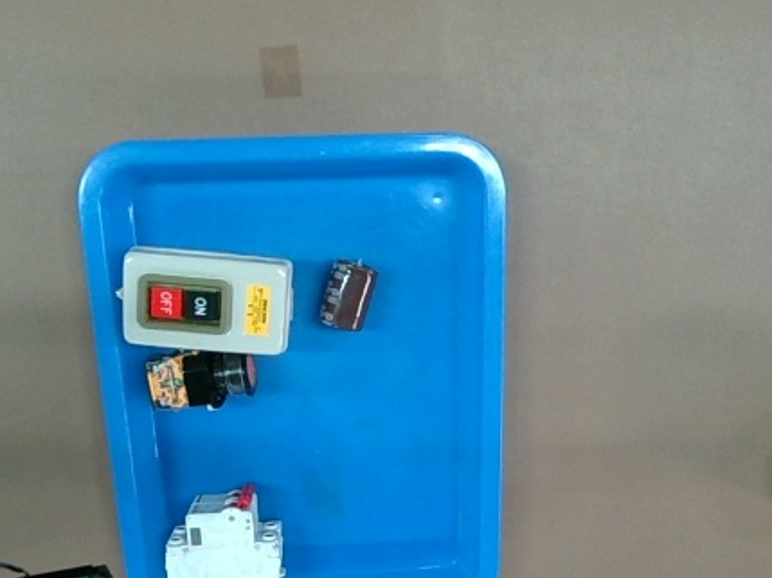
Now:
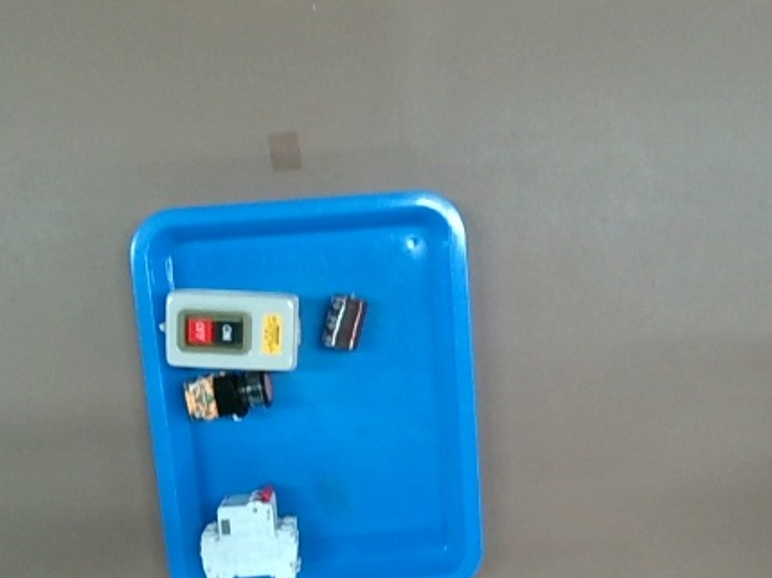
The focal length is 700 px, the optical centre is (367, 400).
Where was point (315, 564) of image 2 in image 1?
[301, 577]
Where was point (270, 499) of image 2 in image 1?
[250, 505]
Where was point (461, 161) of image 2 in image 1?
[504, 95]
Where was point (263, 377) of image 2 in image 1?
[245, 359]
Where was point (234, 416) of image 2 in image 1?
[209, 406]
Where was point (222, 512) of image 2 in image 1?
[191, 519]
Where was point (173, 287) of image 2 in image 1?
[134, 243]
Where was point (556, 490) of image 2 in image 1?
[587, 500]
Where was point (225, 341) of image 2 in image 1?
[199, 316]
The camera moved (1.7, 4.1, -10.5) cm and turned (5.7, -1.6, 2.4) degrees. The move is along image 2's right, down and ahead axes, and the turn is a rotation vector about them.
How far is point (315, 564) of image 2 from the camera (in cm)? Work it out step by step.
Match in image 1: (301, 577)
Lens distortion: small
Without the rotation = (301, 577) rotated by (-5.7, 1.6, -2.4) degrees = (328, 655)
Parallax in y = 655 − 564 = 91 px
Pixels from centre = 655 − 400 = 255 px
Depth = (focal length × move down − pixels from centre × move ahead) / parallax = (700 × 4.1 − 255 × (-10.5)) / 91 = (2870 − (-2677.5)) / 91 = 5547.5 / 91 = 61.0 cm
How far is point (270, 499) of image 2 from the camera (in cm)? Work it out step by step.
Match in image 1: (250, 505)
Lens distortion: small
Without the rotation = (250, 505) rotated by (-5.7, 1.6, -2.4) degrees = (274, 581)
Parallax in y = 581 − 499 = 82 px
Pixels from centre = 581 − 400 = 181 px
Depth = (focal length × move down − pixels from centre × move ahead) / parallax = (700 × 4.1 − 181 × (-10.5)) / 82 = (2870 − (-1900.5)) / 82 = 4770.5 / 82 = 58.2 cm
